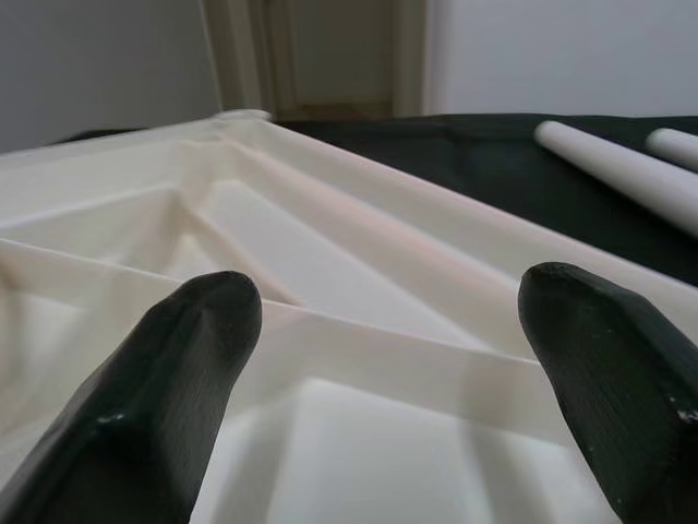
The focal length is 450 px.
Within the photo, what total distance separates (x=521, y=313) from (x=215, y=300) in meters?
0.07

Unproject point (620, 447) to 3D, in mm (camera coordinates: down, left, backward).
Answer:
(29, -41, -68)

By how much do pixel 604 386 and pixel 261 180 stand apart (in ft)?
0.96

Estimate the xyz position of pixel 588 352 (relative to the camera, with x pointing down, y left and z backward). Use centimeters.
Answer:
(1.5, -4.0, -7.5)

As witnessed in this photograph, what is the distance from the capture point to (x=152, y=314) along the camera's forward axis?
0.238 ft

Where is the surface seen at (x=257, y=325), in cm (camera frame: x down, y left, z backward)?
(1.5, 2.2, -10.1)

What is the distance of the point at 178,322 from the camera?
0.229ft

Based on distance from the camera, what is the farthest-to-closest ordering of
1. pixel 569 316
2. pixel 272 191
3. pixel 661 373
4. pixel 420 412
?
pixel 272 191, pixel 420 412, pixel 569 316, pixel 661 373

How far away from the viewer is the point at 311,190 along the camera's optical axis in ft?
0.96

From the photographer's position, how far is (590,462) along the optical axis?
0.08 m

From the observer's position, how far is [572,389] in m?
0.08

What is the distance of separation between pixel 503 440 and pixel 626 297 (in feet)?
0.25

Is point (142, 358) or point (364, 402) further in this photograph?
point (364, 402)

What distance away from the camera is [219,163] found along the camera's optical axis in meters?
0.36

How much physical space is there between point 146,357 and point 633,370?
7.0cm

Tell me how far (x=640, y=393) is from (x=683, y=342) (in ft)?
0.03

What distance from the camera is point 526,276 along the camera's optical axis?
10.1cm

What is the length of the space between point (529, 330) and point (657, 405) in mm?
40

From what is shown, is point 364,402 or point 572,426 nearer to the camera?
point 572,426

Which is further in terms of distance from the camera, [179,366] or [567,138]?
[567,138]

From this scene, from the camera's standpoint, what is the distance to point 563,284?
86mm

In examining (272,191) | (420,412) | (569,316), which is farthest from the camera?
(272,191)

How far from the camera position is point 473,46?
1.708 ft
